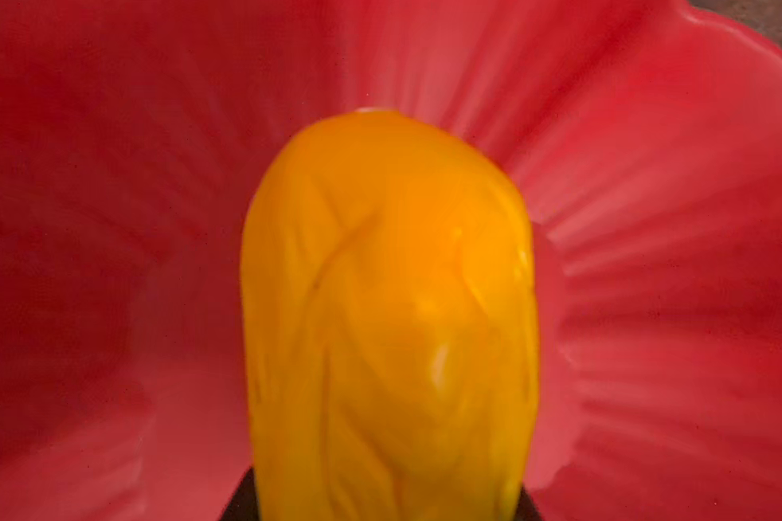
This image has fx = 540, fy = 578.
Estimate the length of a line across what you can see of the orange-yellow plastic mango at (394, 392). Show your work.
Physical span ≈ 3.8 cm
Edges: (248, 401), (537, 384)
Apparent span = √((537 - 248)² + (401 - 384)²) = 289 px
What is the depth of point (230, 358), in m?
0.152
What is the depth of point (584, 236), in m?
0.166
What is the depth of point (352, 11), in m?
0.140
